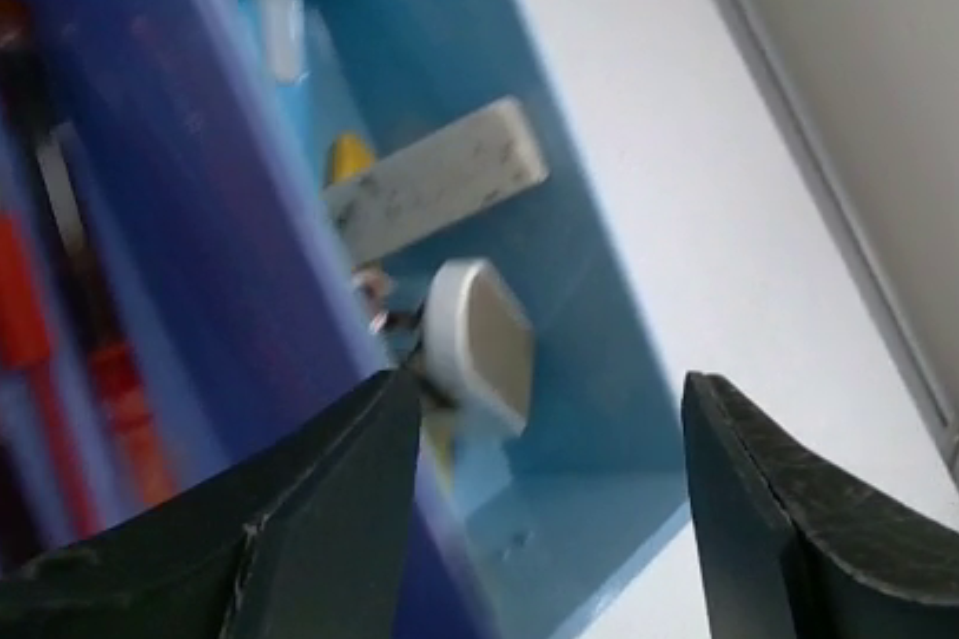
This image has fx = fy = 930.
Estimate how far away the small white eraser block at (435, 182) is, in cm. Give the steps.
True span ~ 2.1 cm
Edge pixels: (415, 141), (456, 223)
Apparent span = sqrt((456 - 415)**2 + (223 - 141)**2) = 92 px
Depth = focal length * true span / apparent span = 930 * 2.1 / 92 = 21.2 cm
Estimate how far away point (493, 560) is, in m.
0.221
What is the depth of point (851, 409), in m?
0.422
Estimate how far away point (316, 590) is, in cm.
9.5
